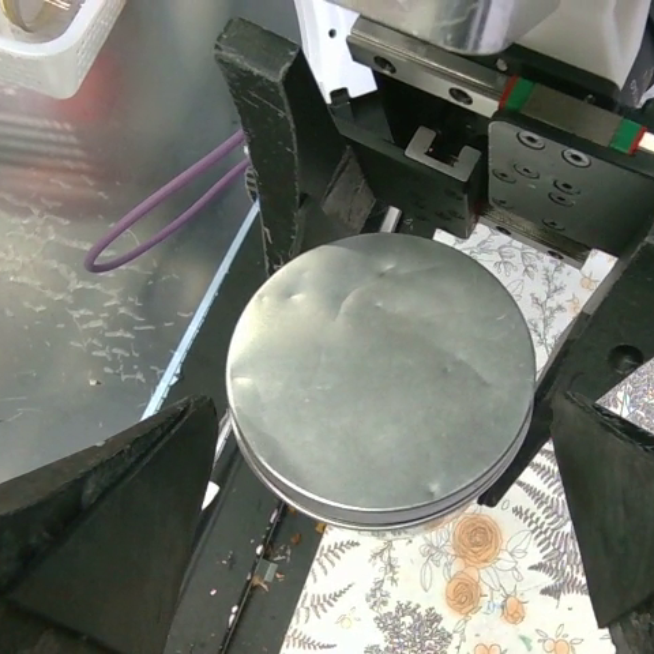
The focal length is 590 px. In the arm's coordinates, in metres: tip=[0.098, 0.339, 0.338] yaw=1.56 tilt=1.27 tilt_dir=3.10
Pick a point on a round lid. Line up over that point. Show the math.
Round lid: at (382, 360)
Going straight down, the gripper lands at: (382, 407)
Offset right in the image ~ 0.000 m
Offset up in the image ~ 0.013 m
Image right, in the arm's axes = (cos(yaw), sin(yaw)) = (cos(1.56), sin(1.56)) = (0.011, 1.000)
Image up, in the arm's axes = (-sin(yaw), cos(yaw)) = (-1.000, 0.011)
Move = offset right * image right + offset up * image up = 0.000 * (0.011, 1.000) + 0.013 * (-1.000, 0.011) = (-0.013, 0.000) m
New position = tip + move = (0.098, 0.339) + (-0.013, 0.000) = (0.085, 0.339) m
Distance to move = sqrt((-0.013)**2 + 0.000**2) = 0.013 m
Lined up already (within 0.02 m)? 0.013 < 0.02, so yes
